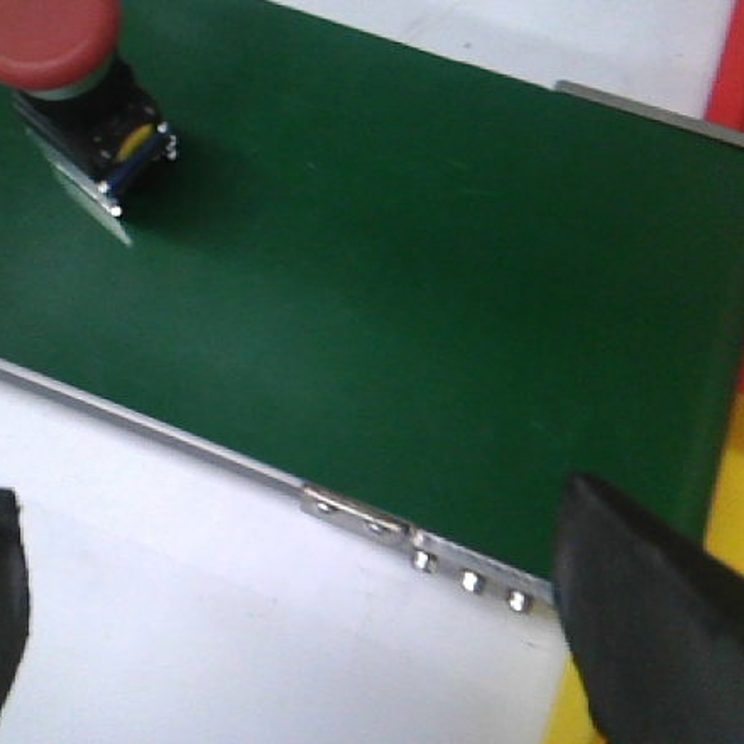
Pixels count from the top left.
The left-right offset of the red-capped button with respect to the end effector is 5.8 centimeters to the left.
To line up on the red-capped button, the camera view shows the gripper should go up.
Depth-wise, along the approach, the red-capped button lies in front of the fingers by 10.1 centimeters.
